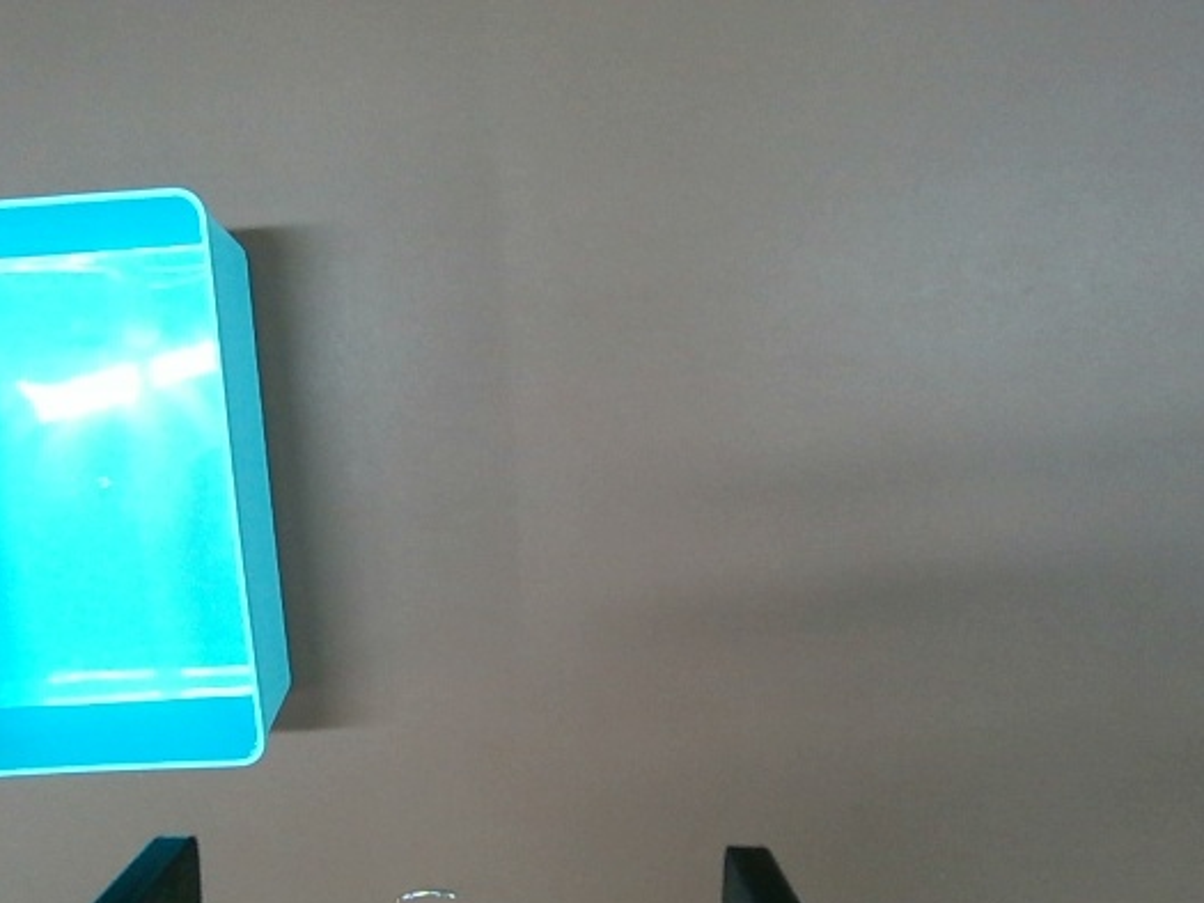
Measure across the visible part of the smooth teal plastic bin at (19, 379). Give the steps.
Actual size ~ 32.2 cm
Opposite edges: (1, 203), (60, 771)
Size in the image = sqrt((60 - 1)**2 + (771 - 203)**2) = 571 px
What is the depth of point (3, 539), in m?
0.595
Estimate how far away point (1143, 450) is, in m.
0.584
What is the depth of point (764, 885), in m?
0.132
